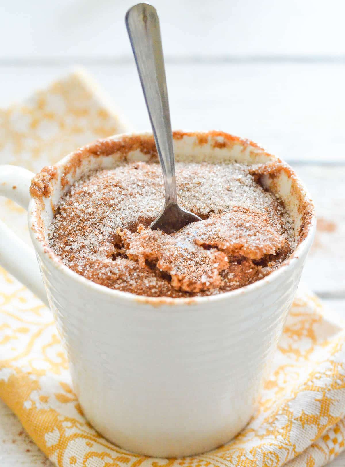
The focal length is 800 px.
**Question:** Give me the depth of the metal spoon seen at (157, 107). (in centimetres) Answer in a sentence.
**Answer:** The camera is separated from the metal spoon seen at (157, 107) by 27.2 centimetres.

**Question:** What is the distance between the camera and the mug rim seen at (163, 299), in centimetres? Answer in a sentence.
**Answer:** In camera coordinates, the mug rim seen at (163, 299) has a depth of 24.3 centimetres.

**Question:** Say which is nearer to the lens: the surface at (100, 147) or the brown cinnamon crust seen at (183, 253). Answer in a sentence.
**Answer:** In the comparison between the surface at (100, 147) and the brown cinnamon crust seen at (183, 253), the closer to the camera is the brown cinnamon crust seen at (183, 253).

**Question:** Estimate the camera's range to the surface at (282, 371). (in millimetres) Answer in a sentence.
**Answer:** In this image, the depth of the surface at (282, 371) is roughly 342 millimetres.

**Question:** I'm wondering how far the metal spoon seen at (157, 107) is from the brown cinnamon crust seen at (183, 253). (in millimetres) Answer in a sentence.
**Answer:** The brown cinnamon crust seen at (183, 253) and the metal spoon seen at (157, 107) sit about 50 millimetres from each other.

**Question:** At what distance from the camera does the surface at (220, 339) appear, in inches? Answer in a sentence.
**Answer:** The camera sees the surface at (220, 339) at a depth of 10.1 inches.

